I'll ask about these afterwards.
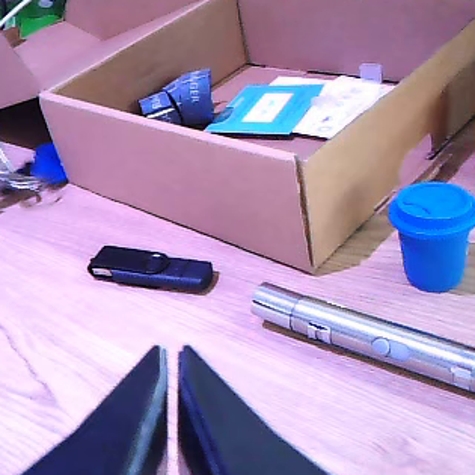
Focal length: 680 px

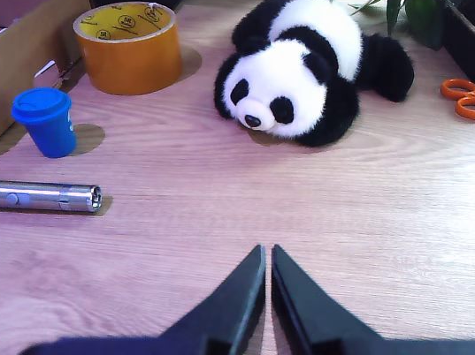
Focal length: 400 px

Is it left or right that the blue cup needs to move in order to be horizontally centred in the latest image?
Right.
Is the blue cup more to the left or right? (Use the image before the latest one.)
Right.
